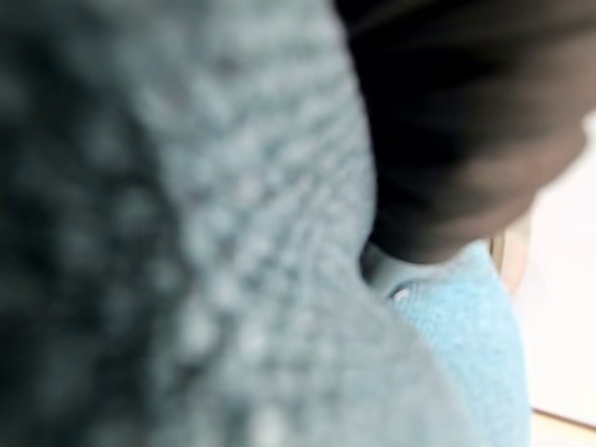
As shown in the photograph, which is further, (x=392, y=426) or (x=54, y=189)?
(x=392, y=426)

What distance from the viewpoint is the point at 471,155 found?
51 millimetres

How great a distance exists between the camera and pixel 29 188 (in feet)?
0.09

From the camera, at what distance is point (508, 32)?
38 millimetres

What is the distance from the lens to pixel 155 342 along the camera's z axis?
0.136ft

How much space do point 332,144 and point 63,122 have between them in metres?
0.03

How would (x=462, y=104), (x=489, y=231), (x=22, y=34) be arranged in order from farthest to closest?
(x=489, y=231) → (x=462, y=104) → (x=22, y=34)

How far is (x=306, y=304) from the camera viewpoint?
1.57 inches

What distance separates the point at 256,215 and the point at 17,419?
37 millimetres

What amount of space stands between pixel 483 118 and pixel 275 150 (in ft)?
0.11

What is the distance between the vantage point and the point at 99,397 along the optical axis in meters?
0.04

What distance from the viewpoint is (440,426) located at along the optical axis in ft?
0.22

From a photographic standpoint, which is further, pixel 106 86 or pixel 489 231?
pixel 489 231

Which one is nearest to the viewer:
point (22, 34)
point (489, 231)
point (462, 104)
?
point (22, 34)

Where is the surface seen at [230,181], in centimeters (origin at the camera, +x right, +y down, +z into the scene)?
(-0.9, -0.7, 3.5)

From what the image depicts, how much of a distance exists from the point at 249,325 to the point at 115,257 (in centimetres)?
2.2

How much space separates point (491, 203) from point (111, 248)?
0.229 feet

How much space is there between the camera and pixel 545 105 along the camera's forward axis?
45 millimetres

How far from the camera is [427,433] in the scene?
63 millimetres

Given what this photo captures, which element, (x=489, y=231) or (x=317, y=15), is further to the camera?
(x=489, y=231)

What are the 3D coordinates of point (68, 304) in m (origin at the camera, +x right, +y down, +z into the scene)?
(-0.031, 0.008, 0.039)

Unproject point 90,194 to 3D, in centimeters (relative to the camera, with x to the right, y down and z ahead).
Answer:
(-2.0, -0.5, 2.8)
